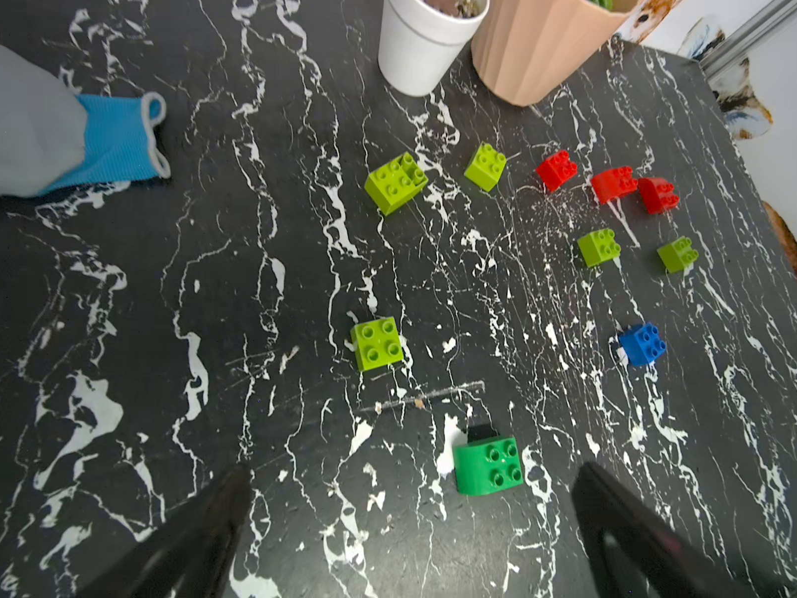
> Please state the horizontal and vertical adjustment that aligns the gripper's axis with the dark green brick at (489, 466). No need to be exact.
2 in to the right, 5 in down
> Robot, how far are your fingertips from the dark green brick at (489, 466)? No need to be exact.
7 in
